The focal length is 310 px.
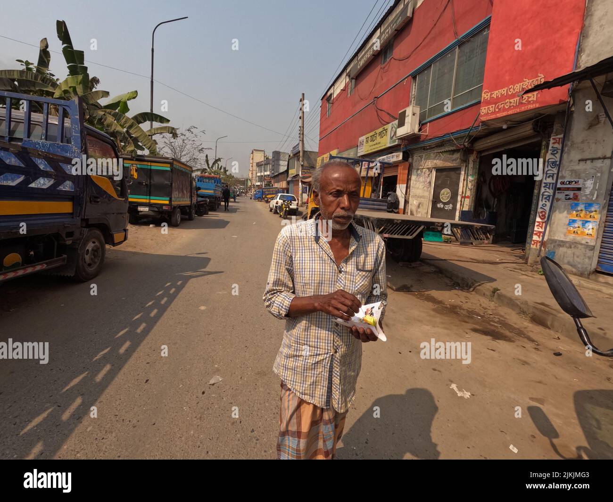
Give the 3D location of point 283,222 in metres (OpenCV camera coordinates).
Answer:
(-1.42, -1.75, 18.72)

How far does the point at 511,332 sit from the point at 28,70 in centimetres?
1461

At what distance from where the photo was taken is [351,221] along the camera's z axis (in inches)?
61.1

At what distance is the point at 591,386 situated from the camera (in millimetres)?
3246

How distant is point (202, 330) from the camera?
3.95 m

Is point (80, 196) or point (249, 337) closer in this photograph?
point (249, 337)

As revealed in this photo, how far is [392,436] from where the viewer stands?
2.33 m

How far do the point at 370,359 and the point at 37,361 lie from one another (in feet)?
11.2

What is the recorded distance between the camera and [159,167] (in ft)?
40.7

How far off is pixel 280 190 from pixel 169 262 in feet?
155

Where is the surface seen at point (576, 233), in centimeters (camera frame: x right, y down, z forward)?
(616, -41, 704)

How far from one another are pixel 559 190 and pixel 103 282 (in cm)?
1021

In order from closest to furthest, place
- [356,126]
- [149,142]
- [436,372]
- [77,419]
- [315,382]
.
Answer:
[315,382], [77,419], [436,372], [149,142], [356,126]

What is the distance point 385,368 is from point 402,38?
722 inches

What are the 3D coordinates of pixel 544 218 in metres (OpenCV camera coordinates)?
(6.10, -0.83, 7.91)

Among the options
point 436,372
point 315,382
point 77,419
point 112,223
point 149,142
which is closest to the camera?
point 315,382

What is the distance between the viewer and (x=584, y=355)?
4.00 meters

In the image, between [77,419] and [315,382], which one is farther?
[77,419]

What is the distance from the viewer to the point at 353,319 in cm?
127

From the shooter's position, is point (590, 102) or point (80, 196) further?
point (590, 102)

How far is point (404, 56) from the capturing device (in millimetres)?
15891

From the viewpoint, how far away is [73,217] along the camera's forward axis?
16.1ft

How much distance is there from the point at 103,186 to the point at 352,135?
20.2 meters
